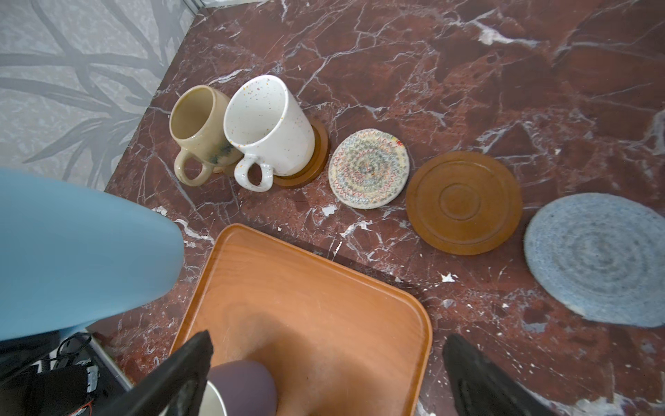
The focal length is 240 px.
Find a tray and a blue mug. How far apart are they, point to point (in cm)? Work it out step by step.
Tray: at (306, 288), depth ≈ 29.7 cm
Blue mug: at (82, 252), depth ≈ 12.5 cm
Gap in the image plane ≈ 12.9 cm
Depth gap = 29.7 - 12.5 = 17.2 cm
Straight-line distance = sqrt(gap in the image plane^2 + depth gap^2) = sqrt(12.9^2 + 17.2^2) = 21.5 cm
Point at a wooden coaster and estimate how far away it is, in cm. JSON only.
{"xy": [464, 204], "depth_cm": 25.4}
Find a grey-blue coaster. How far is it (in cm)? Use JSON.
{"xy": [597, 259], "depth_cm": 20.4}
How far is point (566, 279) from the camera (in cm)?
20.7
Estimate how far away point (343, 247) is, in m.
0.297
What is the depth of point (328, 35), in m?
0.410
